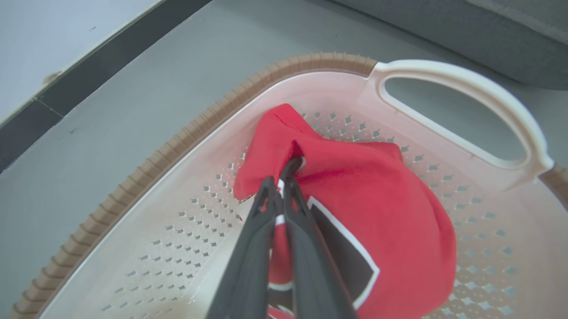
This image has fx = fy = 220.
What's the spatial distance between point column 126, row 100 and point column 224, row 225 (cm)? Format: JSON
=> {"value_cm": 29.3}
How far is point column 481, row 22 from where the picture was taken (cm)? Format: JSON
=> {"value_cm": 23.6}
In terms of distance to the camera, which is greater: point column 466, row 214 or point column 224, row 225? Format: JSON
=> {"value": "point column 224, row 225"}
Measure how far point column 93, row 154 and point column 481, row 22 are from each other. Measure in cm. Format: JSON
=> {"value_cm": 54.1}
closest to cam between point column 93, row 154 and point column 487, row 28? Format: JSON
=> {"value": "point column 487, row 28"}
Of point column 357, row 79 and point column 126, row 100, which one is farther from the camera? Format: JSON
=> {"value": "point column 126, row 100"}
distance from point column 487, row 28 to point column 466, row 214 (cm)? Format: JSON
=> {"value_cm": 22.8}
